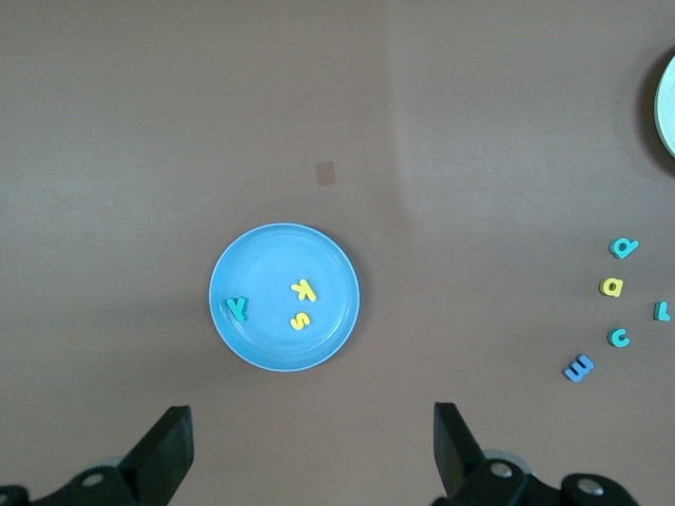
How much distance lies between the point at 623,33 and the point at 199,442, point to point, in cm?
80.3
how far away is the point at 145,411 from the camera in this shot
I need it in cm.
57.3
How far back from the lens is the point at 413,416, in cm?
57.3
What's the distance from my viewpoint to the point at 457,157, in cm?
54.9
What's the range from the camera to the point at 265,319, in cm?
56.0
